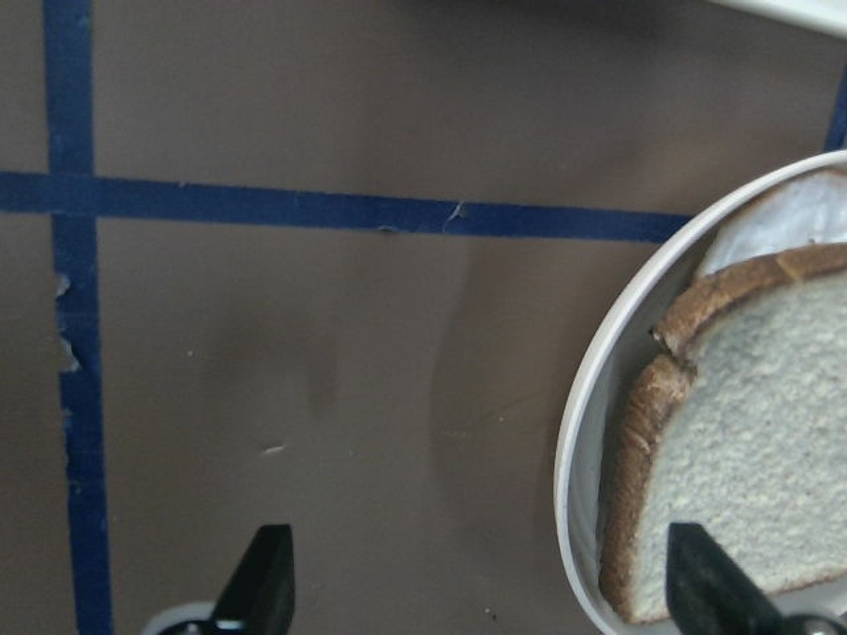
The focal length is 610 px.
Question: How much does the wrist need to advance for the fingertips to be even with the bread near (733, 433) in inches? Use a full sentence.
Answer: Ignoring sideways offset, the bread near (733, 433) is ahead of the fingertips along the tool axis by 1.3 inches.

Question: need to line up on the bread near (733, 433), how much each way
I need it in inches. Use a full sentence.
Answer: The gripper is lined up with the bread near (733, 433) once it moves 3.3 inches to the right and 0.7 inches up.

